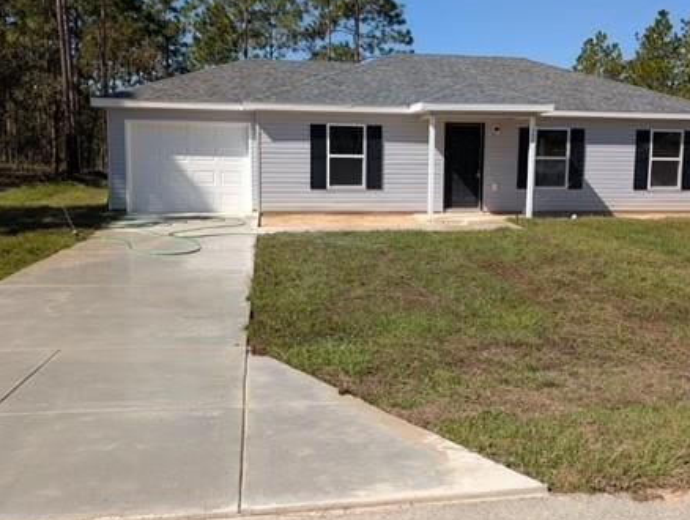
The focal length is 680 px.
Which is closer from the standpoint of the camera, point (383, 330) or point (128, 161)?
point (383, 330)

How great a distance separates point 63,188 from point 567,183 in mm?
15060

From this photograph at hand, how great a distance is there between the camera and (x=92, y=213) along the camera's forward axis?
15.3 m

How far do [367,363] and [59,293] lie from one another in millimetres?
4192

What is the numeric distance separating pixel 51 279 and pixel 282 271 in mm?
2807

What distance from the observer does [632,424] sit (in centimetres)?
399

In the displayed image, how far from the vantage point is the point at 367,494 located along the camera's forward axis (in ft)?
10.6

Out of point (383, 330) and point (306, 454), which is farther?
point (383, 330)

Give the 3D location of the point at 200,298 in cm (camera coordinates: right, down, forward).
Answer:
(-158, 42, 757)

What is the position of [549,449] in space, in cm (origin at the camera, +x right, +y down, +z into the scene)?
(111, 103, 366)

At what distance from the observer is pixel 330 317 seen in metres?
6.61

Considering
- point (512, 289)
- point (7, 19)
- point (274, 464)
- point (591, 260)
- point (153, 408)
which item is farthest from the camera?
point (7, 19)

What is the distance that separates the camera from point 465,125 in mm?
15139

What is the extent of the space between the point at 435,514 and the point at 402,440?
77 cm

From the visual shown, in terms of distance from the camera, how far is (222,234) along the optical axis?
40.7 feet

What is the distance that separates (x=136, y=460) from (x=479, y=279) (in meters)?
5.61

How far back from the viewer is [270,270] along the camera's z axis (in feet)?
29.2

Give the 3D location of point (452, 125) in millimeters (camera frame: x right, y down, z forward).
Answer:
(2442, -3048, 15114)

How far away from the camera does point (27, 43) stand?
2970 centimetres

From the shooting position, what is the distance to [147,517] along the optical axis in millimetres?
3033

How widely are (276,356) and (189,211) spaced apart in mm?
10243

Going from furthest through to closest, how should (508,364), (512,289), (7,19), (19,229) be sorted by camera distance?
1. (7,19)
2. (19,229)
3. (512,289)
4. (508,364)

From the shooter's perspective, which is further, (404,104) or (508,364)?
(404,104)
